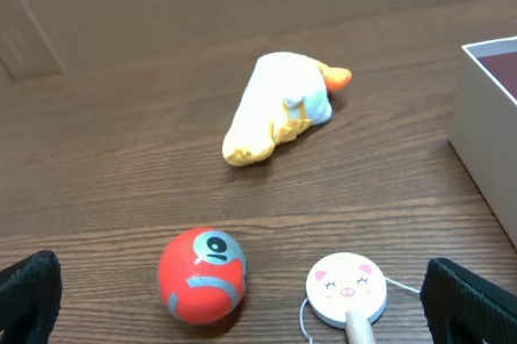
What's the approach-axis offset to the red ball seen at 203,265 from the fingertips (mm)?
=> 94mm from the fingertips.
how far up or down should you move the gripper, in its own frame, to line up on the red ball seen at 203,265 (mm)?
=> Go 92mm down.
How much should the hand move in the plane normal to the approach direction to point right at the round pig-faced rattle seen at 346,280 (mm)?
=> Go 67mm right and 115mm down.
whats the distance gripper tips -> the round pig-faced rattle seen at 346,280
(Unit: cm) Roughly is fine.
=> Close to 17cm.
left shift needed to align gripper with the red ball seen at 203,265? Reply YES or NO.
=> YES
